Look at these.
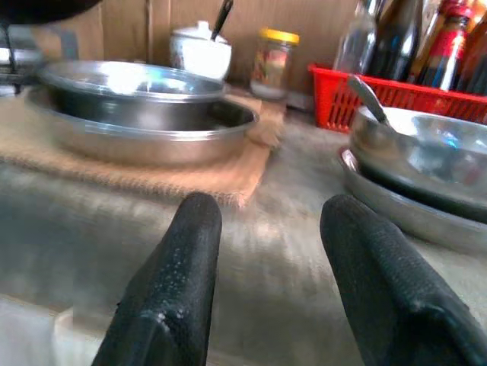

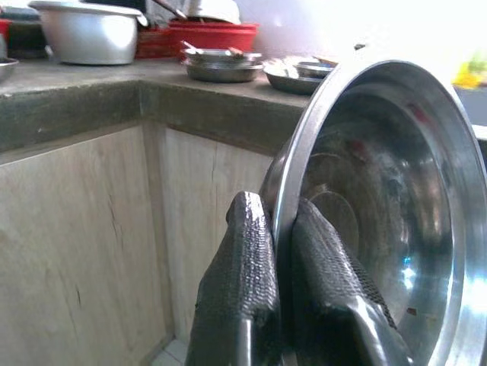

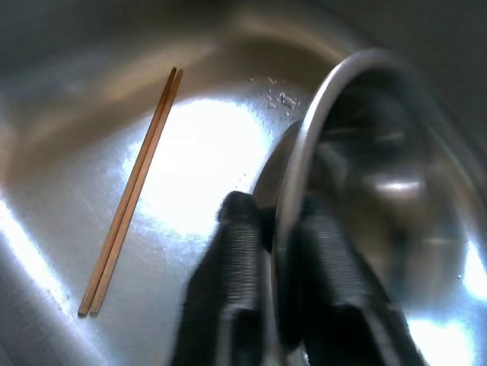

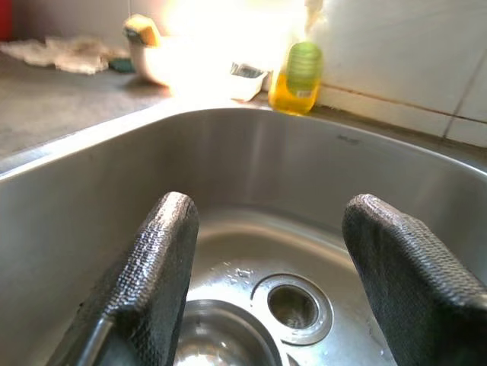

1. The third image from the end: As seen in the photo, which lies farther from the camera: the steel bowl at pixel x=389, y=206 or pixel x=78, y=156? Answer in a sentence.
I think pixel x=78, y=156.
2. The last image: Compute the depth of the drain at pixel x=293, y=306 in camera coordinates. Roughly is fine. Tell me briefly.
Roughly 0.41 m from the viewpoint.
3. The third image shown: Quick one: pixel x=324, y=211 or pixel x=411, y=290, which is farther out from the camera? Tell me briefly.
Farther: pixel x=411, y=290
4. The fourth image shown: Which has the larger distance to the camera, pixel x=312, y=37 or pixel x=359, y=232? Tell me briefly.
Pixel x=312, y=37.
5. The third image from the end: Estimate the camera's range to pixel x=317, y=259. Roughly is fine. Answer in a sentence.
I'd estimate 0.07 m.
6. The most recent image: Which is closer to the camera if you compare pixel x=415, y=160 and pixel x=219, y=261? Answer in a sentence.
That's pixel x=415, y=160.
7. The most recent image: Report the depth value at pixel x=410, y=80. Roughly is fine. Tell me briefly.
About 0.41 m.
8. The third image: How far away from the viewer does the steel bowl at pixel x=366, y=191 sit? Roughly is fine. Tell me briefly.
0.16 m from the camera.
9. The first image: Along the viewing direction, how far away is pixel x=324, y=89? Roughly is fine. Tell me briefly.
About 0.44 m.
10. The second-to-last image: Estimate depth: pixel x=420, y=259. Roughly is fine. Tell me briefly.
Around 0.17 m.
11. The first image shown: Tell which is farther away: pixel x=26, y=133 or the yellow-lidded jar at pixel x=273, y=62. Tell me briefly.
the yellow-lidded jar at pixel x=273, y=62
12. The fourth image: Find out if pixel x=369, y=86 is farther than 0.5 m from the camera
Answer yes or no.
No
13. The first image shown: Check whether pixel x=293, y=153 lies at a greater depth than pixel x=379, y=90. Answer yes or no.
No
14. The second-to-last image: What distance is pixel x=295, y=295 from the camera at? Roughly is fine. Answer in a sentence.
It's roughly 0.07 m from the lens.
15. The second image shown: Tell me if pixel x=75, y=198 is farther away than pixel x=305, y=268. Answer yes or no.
Yes
